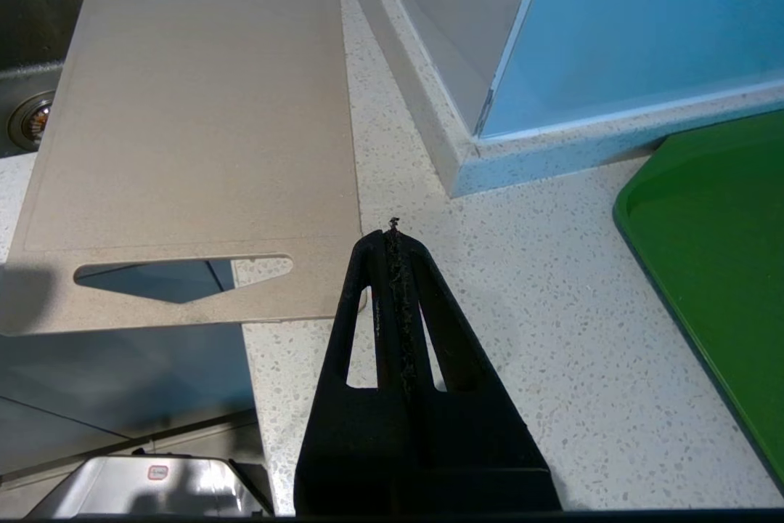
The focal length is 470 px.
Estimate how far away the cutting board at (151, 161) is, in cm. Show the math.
True span ≈ 25.0 cm
Edges: (34, 168), (353, 151)
Apparent span = sqrt((353 - 34)^2 + (168 - 151)^2) = 319 px
Distance = focal length * true span / apparent span = 470 * 25.0 / 319 = 36.8 cm
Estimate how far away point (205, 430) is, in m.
1.112
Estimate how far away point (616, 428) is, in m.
0.283
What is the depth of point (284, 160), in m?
0.369
